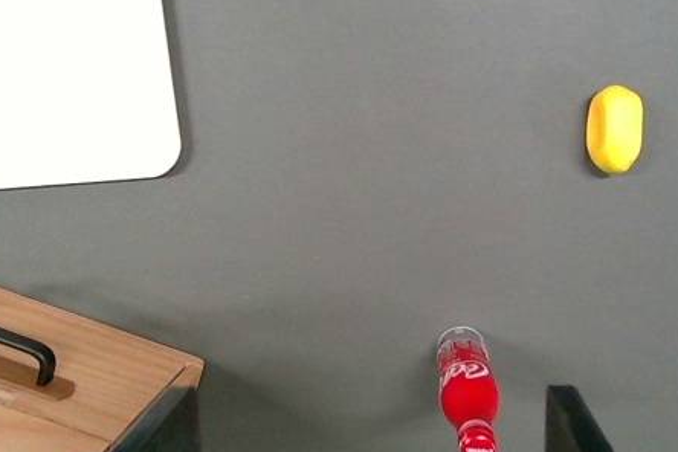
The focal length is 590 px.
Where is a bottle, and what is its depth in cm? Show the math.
Location: (468, 387)
Edge pixels: (442, 403), (497, 389)
Size in pixels = √((497 − 442)² + (403 − 389)²) = 57 px
True size ≈ 4.8 cm
Depth = focal length × true size ÷ size in pixels = 590 × 4.8 ÷ 57 = 49.7 cm
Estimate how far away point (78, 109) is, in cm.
57.7
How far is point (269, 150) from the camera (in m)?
0.587
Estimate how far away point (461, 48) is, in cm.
57.3
